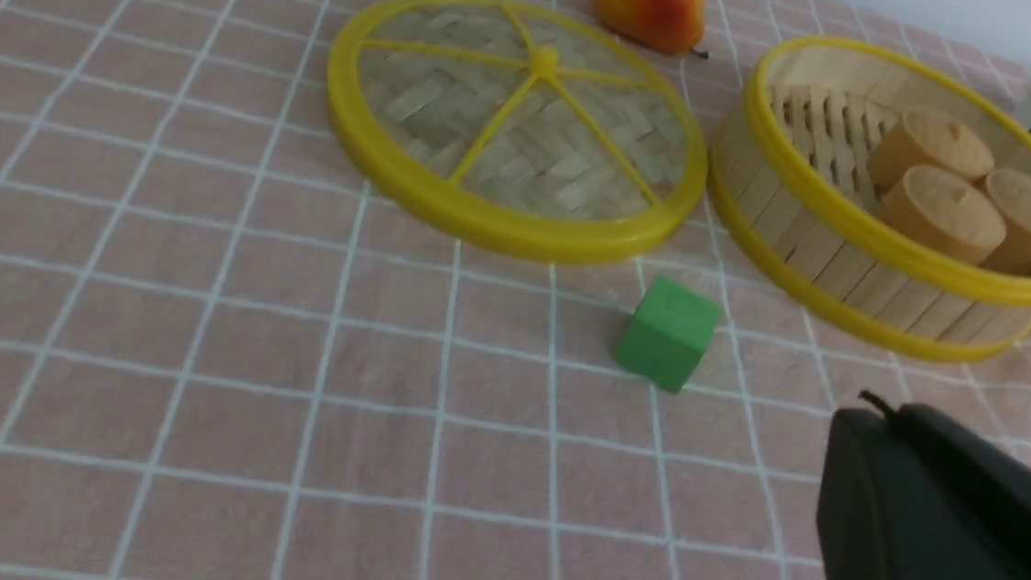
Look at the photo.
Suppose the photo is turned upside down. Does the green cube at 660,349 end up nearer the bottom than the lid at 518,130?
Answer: no
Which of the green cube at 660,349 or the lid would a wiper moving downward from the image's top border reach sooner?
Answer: the lid
